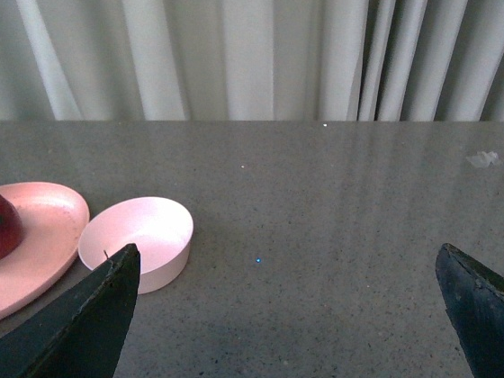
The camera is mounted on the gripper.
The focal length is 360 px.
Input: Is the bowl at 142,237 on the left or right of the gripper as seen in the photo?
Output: left
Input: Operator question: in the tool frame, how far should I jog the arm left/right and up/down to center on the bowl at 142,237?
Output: left: 14.9 centimeters / down: 21.3 centimeters
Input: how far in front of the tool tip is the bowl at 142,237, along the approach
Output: 25.9 centimeters
